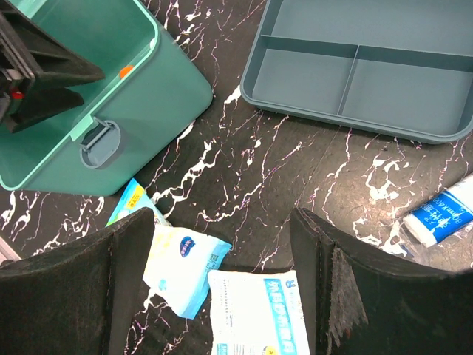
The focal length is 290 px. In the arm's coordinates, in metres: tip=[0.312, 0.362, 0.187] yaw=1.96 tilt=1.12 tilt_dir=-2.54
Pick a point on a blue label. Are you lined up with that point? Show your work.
Blue label: pixel (444, 214)
Going straight down, the gripper lands at: (288, 225)
Offset right in the picture ≈ 0.132 m
Offset up in the picture ≈ 0.004 m
Picture right, in the arm's axes = (cos(yaw), sin(yaw)) = (cos(1.96), sin(1.96)) = (-0.379, 0.925)
Picture up, in the arm's axes = (-sin(yaw), cos(yaw)) = (-0.925, -0.379)
Move = offset right × picture right + offset up × picture up = 0.132 × (-0.379, 0.925) + 0.004 × (-0.925, -0.379) = (-0.054, 0.121) m
Target = tip + move = (0.312, 0.362) + (-0.054, 0.121) = (0.258, 0.483) m
Distance to move = √((-0.054)² + 0.121²) = 0.133 m
Lined up (within 0.02 m)? 0.133 ≥ 0.02, so no
